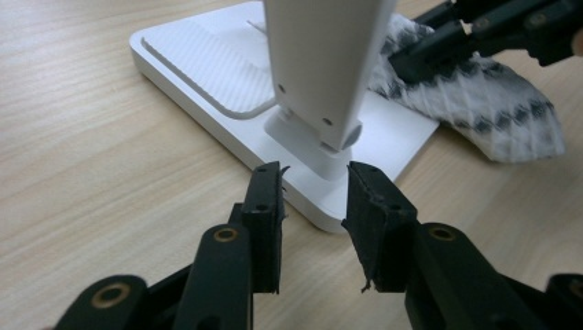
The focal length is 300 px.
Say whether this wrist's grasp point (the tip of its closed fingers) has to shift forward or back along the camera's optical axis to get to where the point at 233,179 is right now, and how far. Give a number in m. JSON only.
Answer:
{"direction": "forward", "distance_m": 0.039}

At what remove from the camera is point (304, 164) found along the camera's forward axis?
143 mm

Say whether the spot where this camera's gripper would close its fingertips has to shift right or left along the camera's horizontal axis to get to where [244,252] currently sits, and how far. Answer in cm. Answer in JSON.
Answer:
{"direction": "left", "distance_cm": 1.9}

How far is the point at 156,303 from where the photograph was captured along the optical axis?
61 millimetres

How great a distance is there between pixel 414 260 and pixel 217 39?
17.1 cm

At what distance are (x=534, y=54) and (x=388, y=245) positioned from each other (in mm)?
137

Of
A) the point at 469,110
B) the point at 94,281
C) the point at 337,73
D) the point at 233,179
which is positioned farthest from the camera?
the point at 469,110

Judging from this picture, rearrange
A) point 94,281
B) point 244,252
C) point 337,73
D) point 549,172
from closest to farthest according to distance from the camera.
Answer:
1. point 244,252
2. point 337,73
3. point 94,281
4. point 549,172

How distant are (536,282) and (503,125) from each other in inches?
3.36

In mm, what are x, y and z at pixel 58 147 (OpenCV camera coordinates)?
(-114, -9, 145)

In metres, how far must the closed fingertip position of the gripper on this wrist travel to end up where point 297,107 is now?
0.033

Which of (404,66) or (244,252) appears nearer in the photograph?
(244,252)

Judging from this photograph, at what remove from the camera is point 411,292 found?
0.227 ft

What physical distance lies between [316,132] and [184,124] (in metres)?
0.080

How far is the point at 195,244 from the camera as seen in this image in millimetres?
130

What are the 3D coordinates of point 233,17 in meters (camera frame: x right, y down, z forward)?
(-0.042, -0.106, 0.212)

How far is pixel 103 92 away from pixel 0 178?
6.5cm

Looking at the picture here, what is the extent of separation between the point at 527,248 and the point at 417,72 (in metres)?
0.114

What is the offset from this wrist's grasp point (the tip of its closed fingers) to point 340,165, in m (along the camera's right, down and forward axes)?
(0.013, -0.007, 0.026)

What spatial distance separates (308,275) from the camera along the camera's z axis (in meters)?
0.131

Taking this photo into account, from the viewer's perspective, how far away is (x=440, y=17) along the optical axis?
17.4 cm

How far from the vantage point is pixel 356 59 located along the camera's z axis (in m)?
0.079

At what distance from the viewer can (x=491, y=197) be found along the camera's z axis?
0.178m

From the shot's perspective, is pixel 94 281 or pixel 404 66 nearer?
pixel 94 281

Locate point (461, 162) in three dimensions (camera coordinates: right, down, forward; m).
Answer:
(0.109, -0.002, 0.191)

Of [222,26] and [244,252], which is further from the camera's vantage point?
[222,26]

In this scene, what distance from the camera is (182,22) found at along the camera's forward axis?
18.8cm
